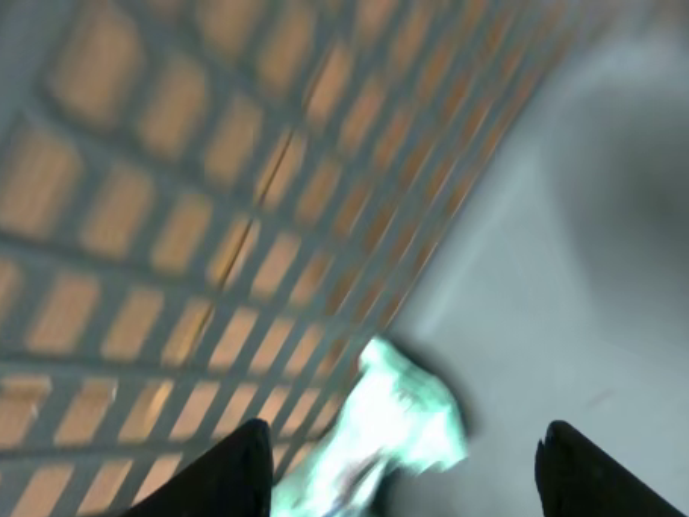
Compared with the jaws, is the teal-and-white crinkly packet located at [374, 440] on the left or the right? Reply in plain English.
Left, judging by the image.
How far to go forward till I'm level with the teal-and-white crinkly packet located at [374, 440]? Roughly is fine. Reply in plain English.
About 133 millimetres, forward only.
